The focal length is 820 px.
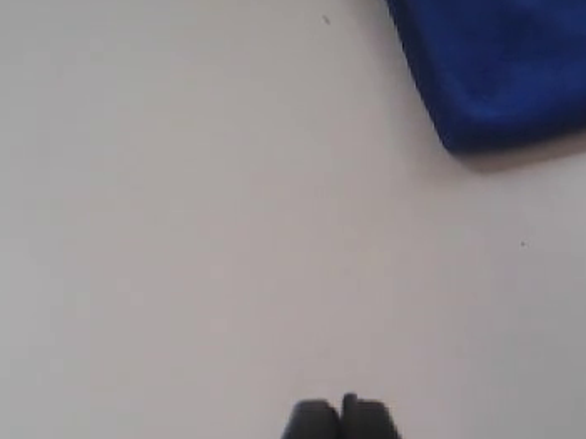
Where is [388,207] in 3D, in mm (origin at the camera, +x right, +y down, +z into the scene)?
(43, -5, 366)

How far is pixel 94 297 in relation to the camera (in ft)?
1.127

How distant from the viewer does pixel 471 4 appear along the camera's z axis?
41.3 centimetres

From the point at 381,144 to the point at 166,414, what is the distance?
0.158 m

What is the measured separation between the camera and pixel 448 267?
0.349 m

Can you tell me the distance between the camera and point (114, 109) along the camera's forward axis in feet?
1.302

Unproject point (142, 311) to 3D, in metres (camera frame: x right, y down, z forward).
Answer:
(-0.062, 0.038, 0.340)

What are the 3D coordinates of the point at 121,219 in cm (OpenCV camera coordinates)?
(-7.5, 0.0, 36.4)

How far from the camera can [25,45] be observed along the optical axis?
419mm

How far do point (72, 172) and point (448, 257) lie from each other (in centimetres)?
17.3

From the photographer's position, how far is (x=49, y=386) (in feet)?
1.061

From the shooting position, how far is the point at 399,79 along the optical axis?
40.6 cm

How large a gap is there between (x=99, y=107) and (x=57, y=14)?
0.067m

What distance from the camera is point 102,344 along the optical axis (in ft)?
1.089

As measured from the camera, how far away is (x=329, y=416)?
0.109 metres

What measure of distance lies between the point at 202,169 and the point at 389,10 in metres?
0.134

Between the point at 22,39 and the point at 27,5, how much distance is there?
0.91 inches

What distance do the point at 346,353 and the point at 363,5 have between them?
196 millimetres
